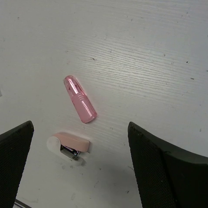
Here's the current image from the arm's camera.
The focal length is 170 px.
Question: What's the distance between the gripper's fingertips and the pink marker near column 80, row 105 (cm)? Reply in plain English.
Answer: I'd put it at 12.9cm.

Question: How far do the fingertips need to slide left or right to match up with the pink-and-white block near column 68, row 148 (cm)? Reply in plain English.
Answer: Looks like 2.4cm to the left.

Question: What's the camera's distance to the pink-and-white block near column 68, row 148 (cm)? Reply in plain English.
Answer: Around 27.3cm.

